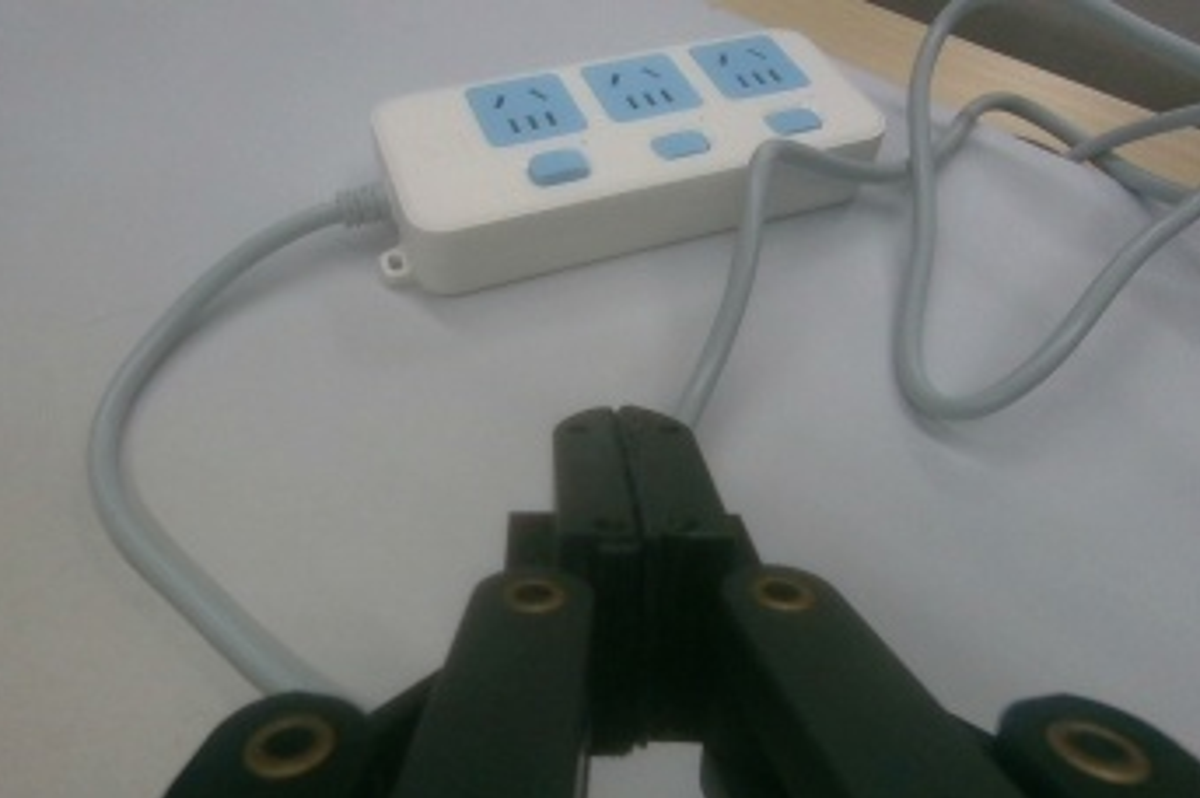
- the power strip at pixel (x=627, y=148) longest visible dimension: 17cm
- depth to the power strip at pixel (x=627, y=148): 24cm
